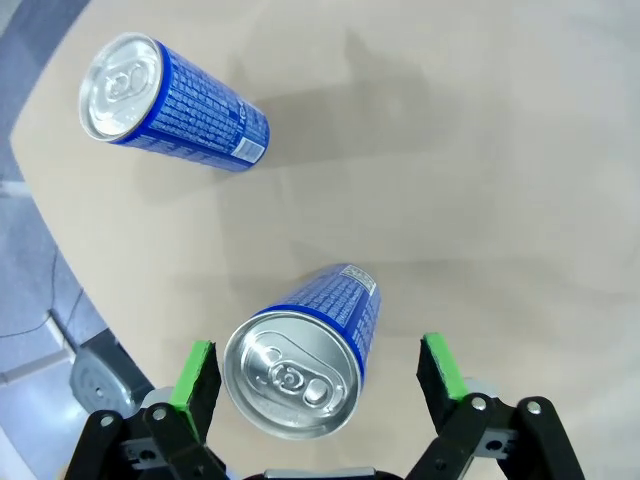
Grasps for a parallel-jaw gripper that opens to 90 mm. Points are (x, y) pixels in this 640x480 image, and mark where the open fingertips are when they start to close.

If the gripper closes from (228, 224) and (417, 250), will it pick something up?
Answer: No

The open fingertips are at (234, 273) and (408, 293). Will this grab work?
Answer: No

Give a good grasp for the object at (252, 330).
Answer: [[239, 303], [380, 399]]

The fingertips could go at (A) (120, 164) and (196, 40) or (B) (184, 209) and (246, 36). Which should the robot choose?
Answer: A

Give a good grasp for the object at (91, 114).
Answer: [[127, 168], [189, 38]]

